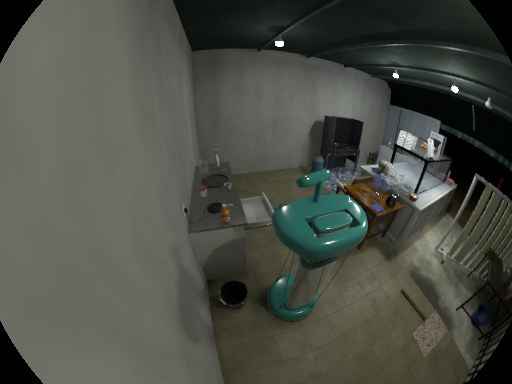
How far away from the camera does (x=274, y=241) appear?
2.430m

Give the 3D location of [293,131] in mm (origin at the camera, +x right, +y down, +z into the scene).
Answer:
(937, -1512, 4068)

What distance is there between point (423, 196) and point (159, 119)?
3608 mm

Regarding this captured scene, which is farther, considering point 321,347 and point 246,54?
point 246,54

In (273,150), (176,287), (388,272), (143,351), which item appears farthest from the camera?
(273,150)

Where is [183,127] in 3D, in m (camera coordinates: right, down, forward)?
(-0.847, -0.754, 1.800)

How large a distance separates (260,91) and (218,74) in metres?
0.997

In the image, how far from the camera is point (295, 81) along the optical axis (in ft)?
11.132

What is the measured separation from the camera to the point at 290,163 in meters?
4.532

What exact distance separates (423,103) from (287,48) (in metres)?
4.608

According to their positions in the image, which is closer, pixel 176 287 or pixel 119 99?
pixel 119 99

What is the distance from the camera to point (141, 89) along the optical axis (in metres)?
0.600

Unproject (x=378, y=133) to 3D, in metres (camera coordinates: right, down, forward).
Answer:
(4.295, -2.051, 4.751)

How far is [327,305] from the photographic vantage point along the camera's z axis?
1.536 meters

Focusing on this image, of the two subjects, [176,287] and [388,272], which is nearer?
[176,287]

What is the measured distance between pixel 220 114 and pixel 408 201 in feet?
12.727

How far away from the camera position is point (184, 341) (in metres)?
0.603

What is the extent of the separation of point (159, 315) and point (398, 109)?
6.929 metres

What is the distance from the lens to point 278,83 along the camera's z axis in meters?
3.349

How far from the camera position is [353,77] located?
3.550 meters

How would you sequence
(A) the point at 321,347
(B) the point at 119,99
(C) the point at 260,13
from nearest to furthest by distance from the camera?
1. (B) the point at 119,99
2. (A) the point at 321,347
3. (C) the point at 260,13

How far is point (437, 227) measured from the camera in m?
2.264

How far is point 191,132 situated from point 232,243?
187.5 centimetres
